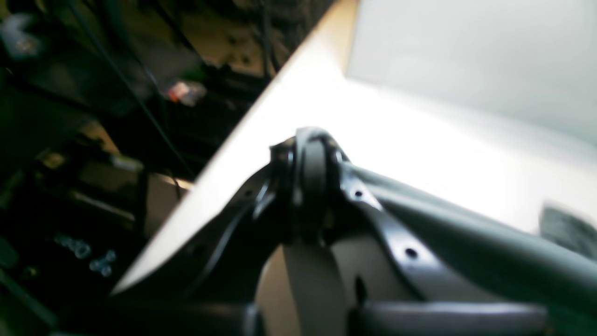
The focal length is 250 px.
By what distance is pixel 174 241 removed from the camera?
368mm

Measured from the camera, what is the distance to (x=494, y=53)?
0.553 meters

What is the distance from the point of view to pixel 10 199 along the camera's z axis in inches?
31.12

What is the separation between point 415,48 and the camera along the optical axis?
60.5 centimetres

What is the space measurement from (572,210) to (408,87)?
1.395 ft

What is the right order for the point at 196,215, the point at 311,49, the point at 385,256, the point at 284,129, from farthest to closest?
the point at 311,49
the point at 284,129
the point at 196,215
the point at 385,256

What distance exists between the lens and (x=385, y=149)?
1.764 feet

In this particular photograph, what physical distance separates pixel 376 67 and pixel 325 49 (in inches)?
11.10

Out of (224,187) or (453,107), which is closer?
(224,187)

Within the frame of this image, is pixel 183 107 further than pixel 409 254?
Yes

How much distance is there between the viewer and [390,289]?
2.37 inches

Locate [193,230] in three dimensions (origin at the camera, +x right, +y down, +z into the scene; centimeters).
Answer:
(-16.6, 9.0, 38.1)

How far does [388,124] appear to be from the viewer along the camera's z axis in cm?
60.2

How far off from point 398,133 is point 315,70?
34.3 centimetres

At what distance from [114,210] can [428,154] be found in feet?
3.056

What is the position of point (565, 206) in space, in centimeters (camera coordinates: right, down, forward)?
(48.8, 6.6, 46.5)

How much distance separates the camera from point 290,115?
60.3 centimetres

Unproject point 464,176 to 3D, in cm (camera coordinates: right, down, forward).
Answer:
(31.7, 1.1, 49.8)

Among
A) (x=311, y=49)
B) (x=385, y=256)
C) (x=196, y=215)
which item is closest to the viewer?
(x=385, y=256)

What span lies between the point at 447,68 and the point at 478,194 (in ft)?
1.056

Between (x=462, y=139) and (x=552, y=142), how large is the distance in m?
0.236

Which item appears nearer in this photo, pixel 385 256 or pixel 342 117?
pixel 385 256

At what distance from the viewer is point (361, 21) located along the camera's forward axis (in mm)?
614
